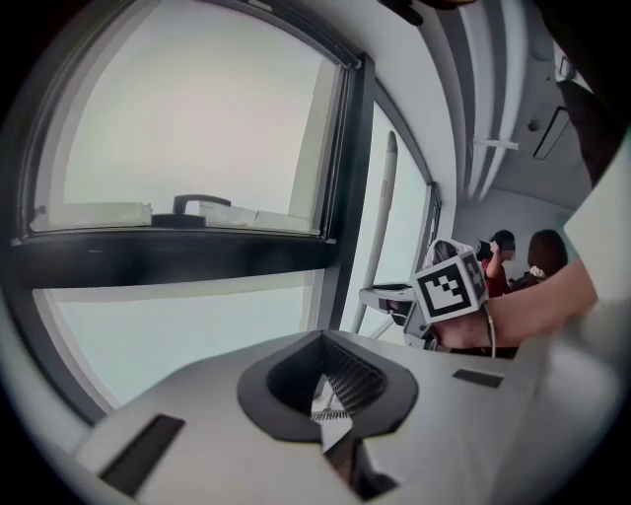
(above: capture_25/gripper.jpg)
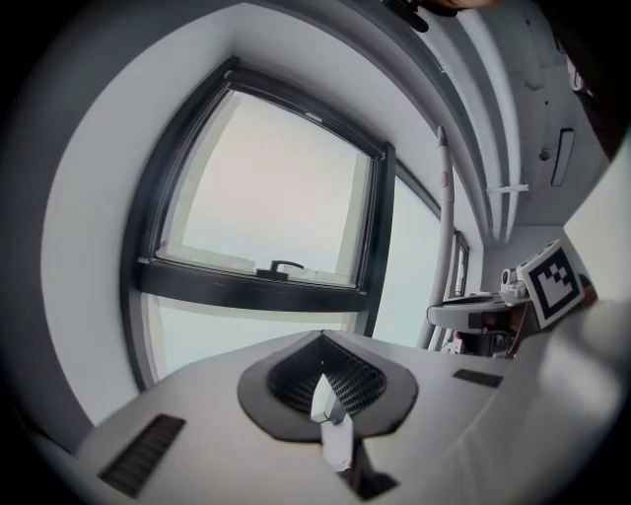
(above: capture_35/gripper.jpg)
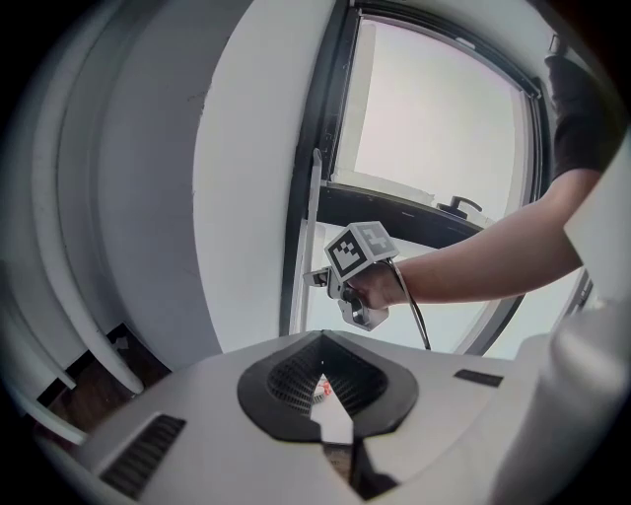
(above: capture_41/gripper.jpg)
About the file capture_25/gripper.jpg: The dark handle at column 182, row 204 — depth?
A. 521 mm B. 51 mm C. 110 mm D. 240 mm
D

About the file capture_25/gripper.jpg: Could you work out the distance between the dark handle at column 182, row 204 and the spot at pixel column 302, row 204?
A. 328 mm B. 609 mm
A

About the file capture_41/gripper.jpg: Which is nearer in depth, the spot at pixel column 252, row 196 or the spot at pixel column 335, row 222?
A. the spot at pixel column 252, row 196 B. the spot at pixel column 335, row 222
A

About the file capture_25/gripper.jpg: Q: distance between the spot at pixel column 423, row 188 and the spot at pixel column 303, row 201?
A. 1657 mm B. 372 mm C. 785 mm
A

